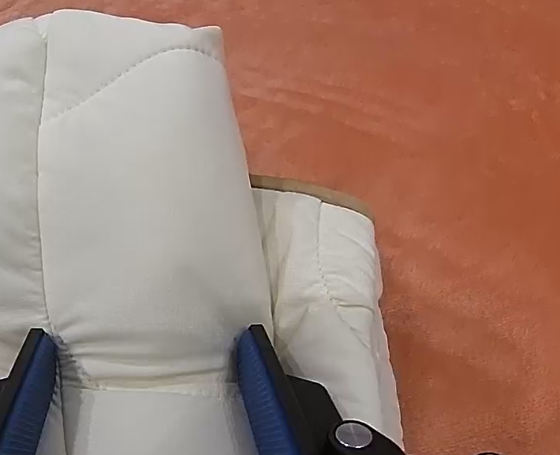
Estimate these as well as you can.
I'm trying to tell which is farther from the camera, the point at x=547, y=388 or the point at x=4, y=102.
The point at x=547, y=388
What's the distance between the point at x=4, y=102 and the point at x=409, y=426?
About 15.1 cm
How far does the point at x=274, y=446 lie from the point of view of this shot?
About 8.5 cm
